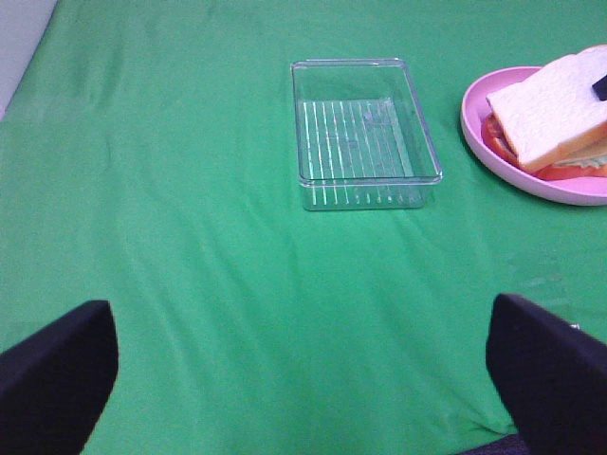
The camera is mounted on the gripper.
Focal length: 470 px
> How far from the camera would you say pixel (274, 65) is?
Pixel (274, 65) sits about 61.7 centimeters away.
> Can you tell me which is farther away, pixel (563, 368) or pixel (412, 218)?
Pixel (412, 218) is more distant.
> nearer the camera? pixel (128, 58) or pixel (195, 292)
Pixel (195, 292) is the nearer one.
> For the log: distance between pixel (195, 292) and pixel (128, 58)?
Approximately 36.9 centimeters.
